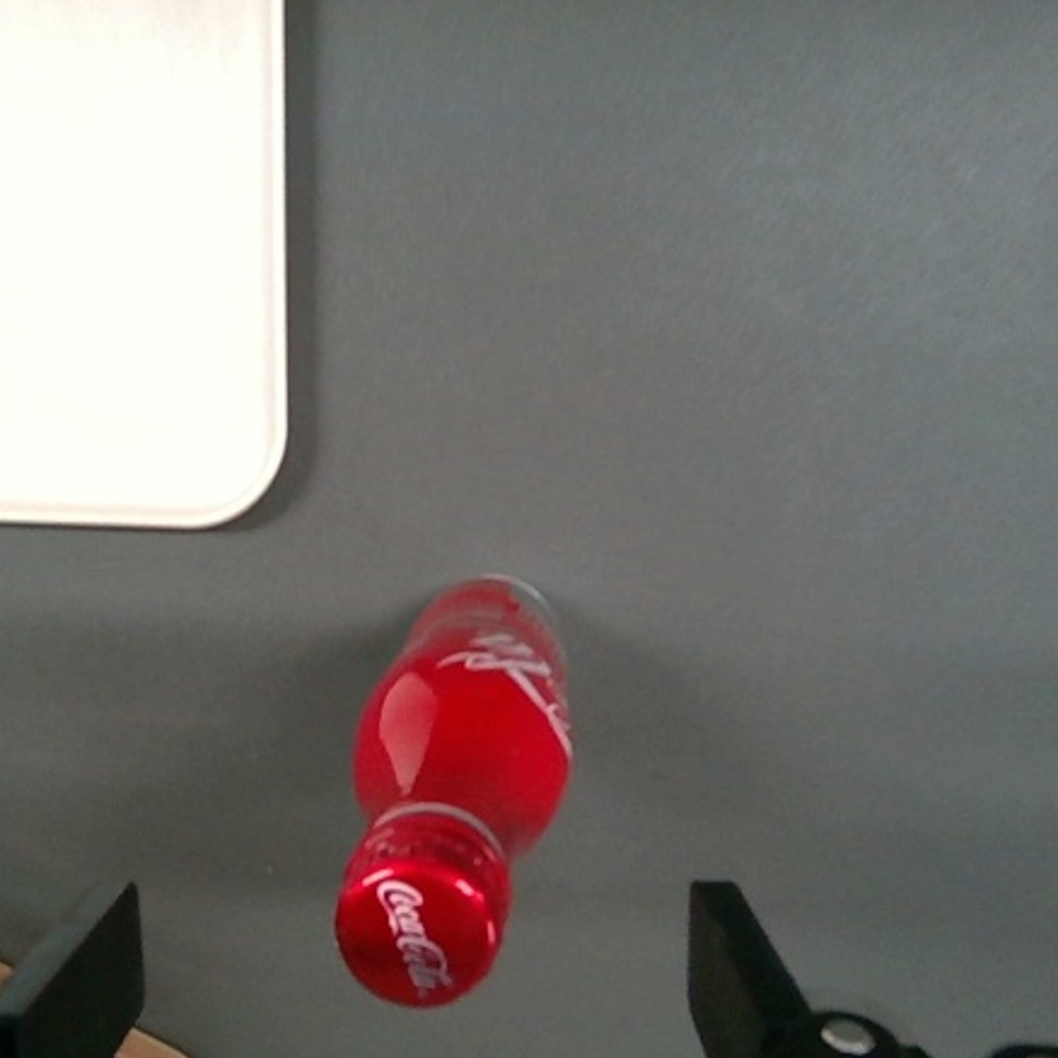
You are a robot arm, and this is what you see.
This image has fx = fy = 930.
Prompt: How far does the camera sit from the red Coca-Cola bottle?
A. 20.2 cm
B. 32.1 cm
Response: A

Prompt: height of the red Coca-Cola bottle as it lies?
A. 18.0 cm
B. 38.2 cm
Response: A

